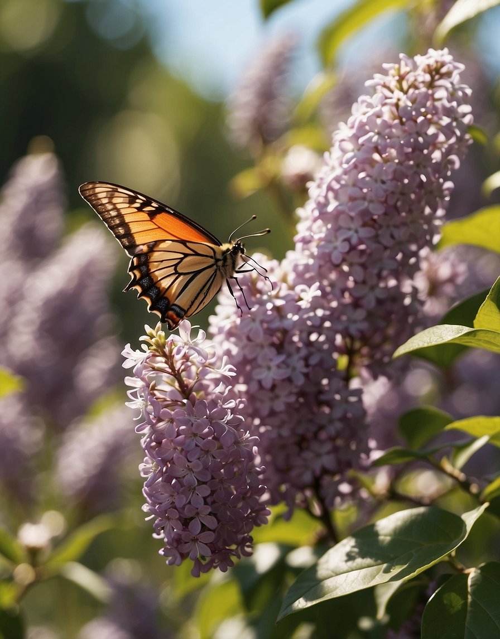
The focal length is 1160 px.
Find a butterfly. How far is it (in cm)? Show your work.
Location: (167, 251)
Edges: (82, 184), (240, 309)
Size in pixels = √((240 - 82)² + (309 - 184)²) = 201 px
True size ≈ 6.8 cm
Distance from the camera = focal length · true size / size in pixels = 1160 · 6.8 / 201 = 39.2 cm
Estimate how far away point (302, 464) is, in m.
0.340
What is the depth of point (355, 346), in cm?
36.7
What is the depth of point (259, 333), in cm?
33.5
